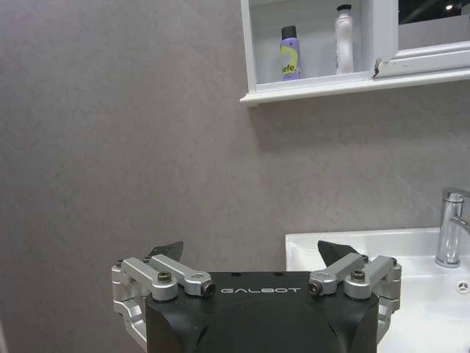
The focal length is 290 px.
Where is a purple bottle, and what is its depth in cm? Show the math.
Location: (289, 44)
Endpoints: (288, 26), (292, 79)
Apparent size = √((292 − 288)² + (79 − 26)²) = 53 px
Real size ≈ 11.9 cm
Distance from the camera = focal length × real size / apparent size = 290 × 11.9 / 53 = 65.1 cm
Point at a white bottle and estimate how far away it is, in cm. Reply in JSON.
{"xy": [345, 62], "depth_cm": 64.7}
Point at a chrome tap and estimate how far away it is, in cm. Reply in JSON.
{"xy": [452, 223], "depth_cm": 67.6}
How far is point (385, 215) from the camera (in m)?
0.78
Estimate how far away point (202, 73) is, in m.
0.79
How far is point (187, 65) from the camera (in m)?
0.79
